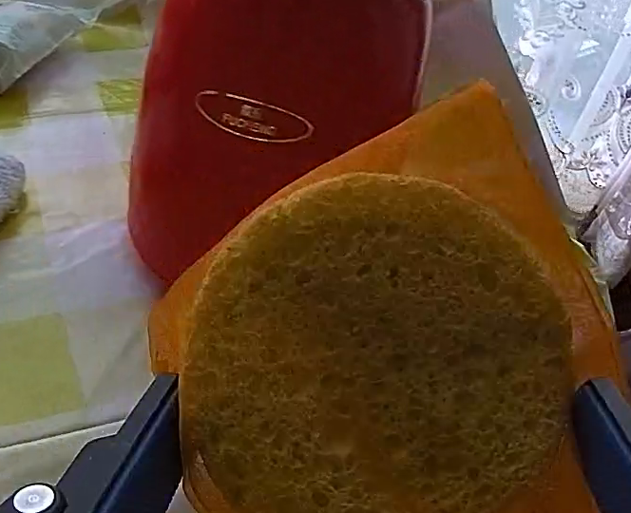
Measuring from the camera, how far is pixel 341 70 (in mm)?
211

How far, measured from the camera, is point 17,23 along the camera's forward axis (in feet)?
1.256

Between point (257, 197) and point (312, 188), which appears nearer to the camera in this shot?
point (312, 188)

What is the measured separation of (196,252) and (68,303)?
7.4 cm

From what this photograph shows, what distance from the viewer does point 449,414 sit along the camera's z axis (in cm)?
10.0

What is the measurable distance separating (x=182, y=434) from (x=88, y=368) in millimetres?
162

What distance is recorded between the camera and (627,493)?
81 millimetres

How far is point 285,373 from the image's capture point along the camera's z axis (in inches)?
4.05

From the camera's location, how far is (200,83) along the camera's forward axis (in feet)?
0.702

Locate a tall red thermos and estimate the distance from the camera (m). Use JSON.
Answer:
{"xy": [296, 23], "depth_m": 0.199}

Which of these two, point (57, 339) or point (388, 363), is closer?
point (388, 363)

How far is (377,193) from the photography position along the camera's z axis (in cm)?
10.6

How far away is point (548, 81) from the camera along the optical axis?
1.004 metres

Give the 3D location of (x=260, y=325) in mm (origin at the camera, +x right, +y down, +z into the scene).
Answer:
(-10, 12, 105)

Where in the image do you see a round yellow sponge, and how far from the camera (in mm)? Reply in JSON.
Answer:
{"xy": [379, 375], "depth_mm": 102}

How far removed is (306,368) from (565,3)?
98.8 cm

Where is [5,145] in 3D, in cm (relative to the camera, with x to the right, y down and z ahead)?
(-20.6, -6.9, 34.2)

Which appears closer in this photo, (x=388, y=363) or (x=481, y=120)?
(x=388, y=363)

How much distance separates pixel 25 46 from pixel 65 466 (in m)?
0.310
